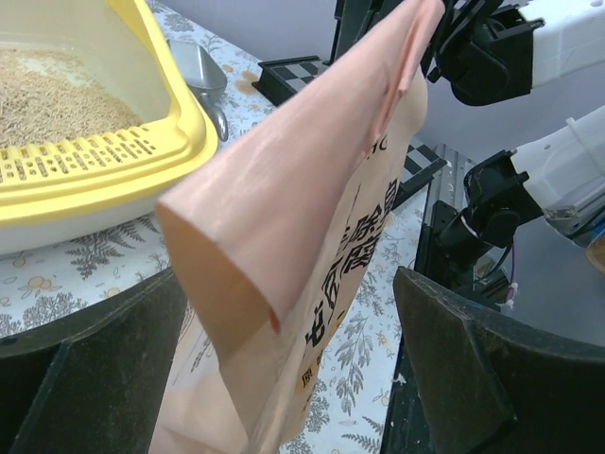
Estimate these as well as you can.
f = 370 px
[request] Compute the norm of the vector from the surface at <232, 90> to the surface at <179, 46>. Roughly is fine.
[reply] 10 cm
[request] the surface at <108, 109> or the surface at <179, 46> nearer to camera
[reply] the surface at <108, 109>
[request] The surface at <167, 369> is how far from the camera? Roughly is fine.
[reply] 13 cm
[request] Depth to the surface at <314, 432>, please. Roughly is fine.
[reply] 31 cm
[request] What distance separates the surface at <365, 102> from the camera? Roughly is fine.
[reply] 8 cm
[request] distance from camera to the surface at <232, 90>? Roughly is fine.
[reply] 59 cm
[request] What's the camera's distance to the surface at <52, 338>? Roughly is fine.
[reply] 8 cm
